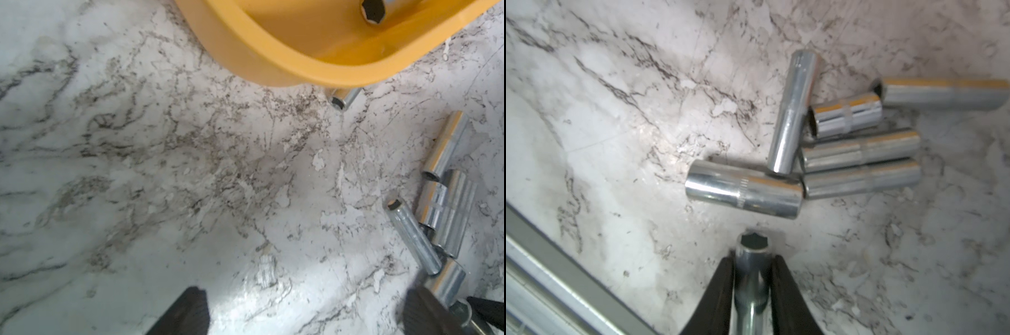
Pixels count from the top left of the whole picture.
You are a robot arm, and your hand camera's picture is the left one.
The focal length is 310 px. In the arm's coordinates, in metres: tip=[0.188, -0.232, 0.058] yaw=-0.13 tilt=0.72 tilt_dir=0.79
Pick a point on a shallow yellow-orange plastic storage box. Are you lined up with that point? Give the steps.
Shallow yellow-orange plastic storage box: at (231, 1)
Spot straight below the gripper: (248, 256)
Gap right in the image ≈ -0.026 m
Gap up in the image ≈ 0.076 m
Image right, in the arm's axes = (cos(yaw), sin(yaw)) = (cos(-0.13), sin(-0.13)) = (0.992, -0.130)
Image up, in the arm's axes = (-sin(yaw), cos(yaw)) = (0.130, 0.992)
Move = gap right × image right + gap up × image up = -0.026 × (0.992, -0.130) + 0.076 × (0.130, 0.992) = (-0.016, 0.079) m
Goal = tip + move = (0.188, -0.232) + (-0.016, 0.079) = (0.172, -0.153) m
Length of the move = √((-0.016)² + 0.079²) = 0.081 m
Lined up (within 0.02 m)? 0.081 ≥ 0.02, so no
